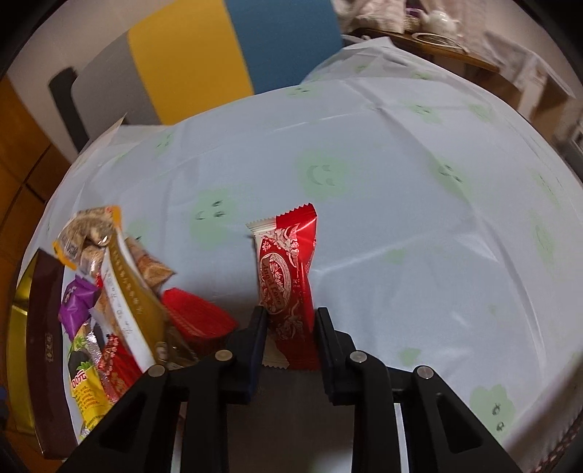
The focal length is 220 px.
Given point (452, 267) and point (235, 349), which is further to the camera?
point (452, 267)

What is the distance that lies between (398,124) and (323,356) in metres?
0.243

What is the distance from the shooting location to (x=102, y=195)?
24.9cm

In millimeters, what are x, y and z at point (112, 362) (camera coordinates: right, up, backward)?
(-121, -74, -103)

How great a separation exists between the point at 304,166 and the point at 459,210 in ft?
0.457

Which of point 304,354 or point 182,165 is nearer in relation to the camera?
point 304,354

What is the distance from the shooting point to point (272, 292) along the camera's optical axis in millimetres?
119

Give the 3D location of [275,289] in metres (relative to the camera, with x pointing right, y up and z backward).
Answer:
(-0.008, -0.019, -0.119)

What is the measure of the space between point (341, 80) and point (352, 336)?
1.178ft

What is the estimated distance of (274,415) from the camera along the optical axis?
0.343 feet

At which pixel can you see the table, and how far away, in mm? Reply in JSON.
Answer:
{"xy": [419, 204], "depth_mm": 150}

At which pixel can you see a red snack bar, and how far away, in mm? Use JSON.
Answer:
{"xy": [288, 277], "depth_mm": 117}

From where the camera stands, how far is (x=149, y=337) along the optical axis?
10.5 centimetres

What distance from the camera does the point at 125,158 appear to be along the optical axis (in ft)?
0.938

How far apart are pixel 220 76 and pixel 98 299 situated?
0.808 meters

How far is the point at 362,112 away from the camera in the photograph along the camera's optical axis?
0.713 feet

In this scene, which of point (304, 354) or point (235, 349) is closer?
point (235, 349)

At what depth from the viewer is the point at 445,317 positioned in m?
0.111

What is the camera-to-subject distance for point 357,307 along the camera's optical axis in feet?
0.416
